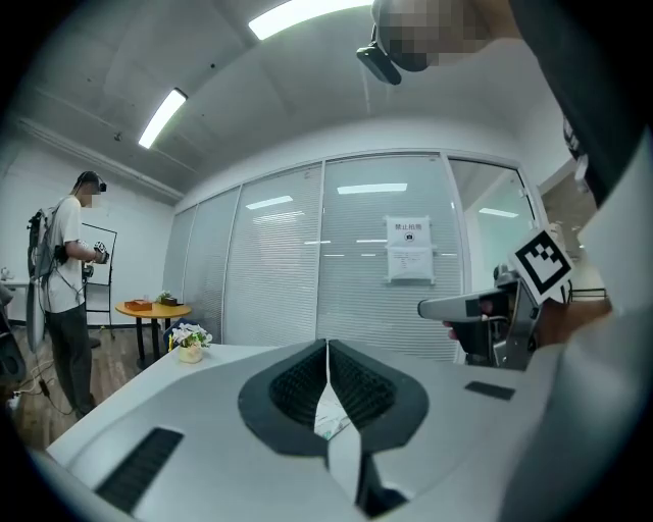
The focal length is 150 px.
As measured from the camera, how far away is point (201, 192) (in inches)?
85.98

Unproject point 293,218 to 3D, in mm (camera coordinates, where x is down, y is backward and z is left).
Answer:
(-406, -1398, 309)

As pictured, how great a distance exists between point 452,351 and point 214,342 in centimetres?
245.9

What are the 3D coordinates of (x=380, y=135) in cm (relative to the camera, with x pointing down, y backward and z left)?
(-129.2, -125.7, -54.6)

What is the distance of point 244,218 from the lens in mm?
1642

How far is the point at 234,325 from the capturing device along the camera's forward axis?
4.861 ft

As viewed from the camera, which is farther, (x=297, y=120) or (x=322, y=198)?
(x=297, y=120)

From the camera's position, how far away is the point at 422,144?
3.632 ft

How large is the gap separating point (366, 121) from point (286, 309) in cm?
213.6

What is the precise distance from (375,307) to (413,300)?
273mm

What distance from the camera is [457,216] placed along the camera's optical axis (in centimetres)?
94.8

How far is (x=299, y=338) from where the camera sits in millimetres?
1209

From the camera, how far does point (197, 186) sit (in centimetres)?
230.3

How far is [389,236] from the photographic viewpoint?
109.6 cm

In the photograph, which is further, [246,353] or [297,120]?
[297,120]

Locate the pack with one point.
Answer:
[332,416]

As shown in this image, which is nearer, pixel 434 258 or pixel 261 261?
pixel 434 258

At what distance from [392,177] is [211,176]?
9.446ft
